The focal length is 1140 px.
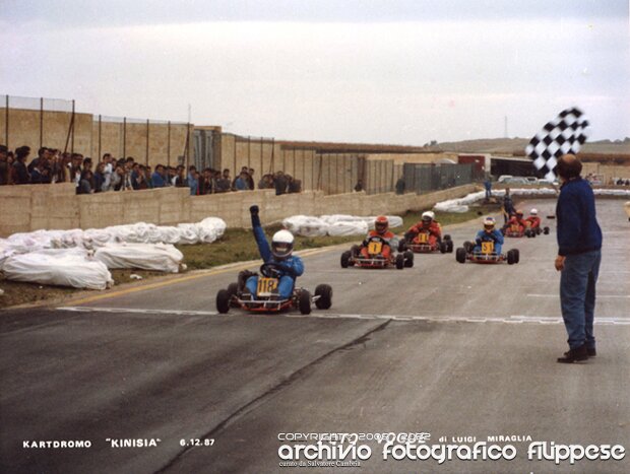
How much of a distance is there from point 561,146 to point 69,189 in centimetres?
939

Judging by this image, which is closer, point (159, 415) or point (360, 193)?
point (159, 415)

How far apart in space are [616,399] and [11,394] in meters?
4.21

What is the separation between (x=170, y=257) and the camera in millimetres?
17891

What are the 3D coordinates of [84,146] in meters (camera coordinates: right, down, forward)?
(-5.94, -2.33, 29.52)

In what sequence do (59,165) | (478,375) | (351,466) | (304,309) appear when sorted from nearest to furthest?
(351,466) < (478,375) < (304,309) < (59,165)

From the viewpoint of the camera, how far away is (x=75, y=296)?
47.3 feet

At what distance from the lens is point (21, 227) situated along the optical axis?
2095cm

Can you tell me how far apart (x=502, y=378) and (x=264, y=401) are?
1.99 metres

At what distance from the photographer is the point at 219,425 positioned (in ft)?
23.1

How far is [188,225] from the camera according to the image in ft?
83.0

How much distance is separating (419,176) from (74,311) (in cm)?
4789

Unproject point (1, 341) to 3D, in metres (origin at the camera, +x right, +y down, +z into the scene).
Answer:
(-2.83, 0.95, 10.34)

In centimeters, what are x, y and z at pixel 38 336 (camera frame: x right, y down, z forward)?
(-259, 93, 1070)

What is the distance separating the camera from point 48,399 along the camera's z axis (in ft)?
25.5

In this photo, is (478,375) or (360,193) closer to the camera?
(478,375)

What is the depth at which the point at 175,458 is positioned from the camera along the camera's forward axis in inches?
246

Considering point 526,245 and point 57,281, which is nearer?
point 57,281

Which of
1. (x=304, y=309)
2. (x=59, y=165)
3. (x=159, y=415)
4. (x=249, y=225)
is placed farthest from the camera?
(x=249, y=225)

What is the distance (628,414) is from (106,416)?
338 cm

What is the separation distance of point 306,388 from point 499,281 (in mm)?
9959

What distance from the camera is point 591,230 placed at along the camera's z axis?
31.0ft

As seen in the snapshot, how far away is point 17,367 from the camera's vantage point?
8.97 metres
